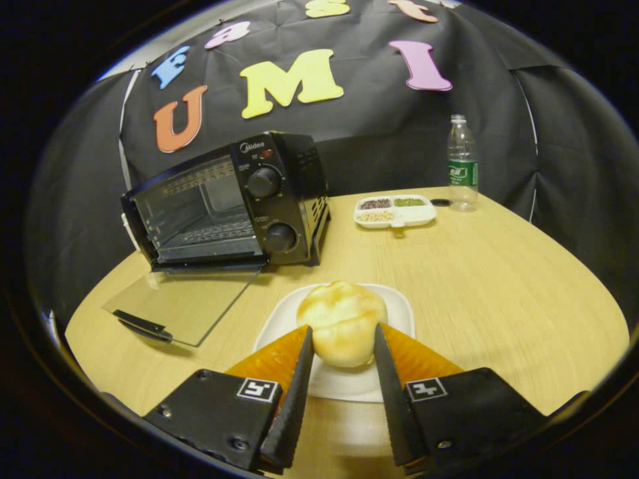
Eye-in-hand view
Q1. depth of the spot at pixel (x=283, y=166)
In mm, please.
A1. It's about 220 mm away.

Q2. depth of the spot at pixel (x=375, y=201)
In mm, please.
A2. It's about 464 mm away.

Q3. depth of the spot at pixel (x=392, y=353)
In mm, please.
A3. It's about 95 mm away.

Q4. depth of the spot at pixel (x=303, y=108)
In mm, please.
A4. It's about 564 mm away.

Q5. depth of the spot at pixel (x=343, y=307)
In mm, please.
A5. It's about 138 mm away.

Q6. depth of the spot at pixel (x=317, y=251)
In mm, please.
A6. It's about 299 mm away.

